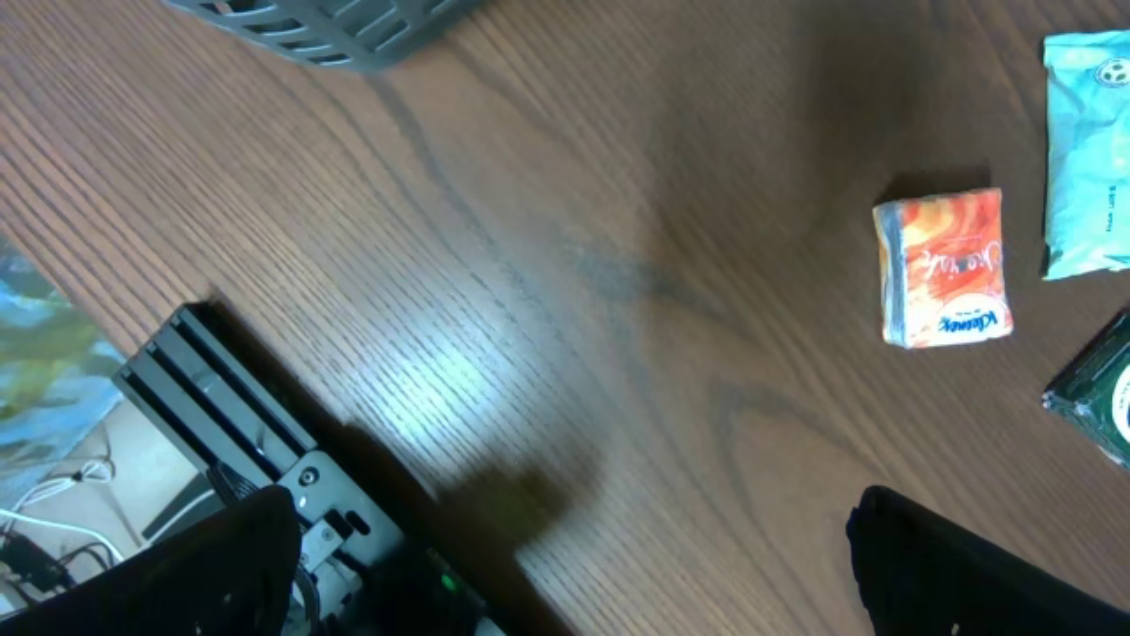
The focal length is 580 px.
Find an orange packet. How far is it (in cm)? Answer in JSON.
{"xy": [940, 230], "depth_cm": 26.9}
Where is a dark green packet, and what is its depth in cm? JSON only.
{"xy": [1088, 389], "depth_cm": 28.7}
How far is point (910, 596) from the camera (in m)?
0.080
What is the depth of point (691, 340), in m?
0.311
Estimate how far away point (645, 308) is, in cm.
31.1
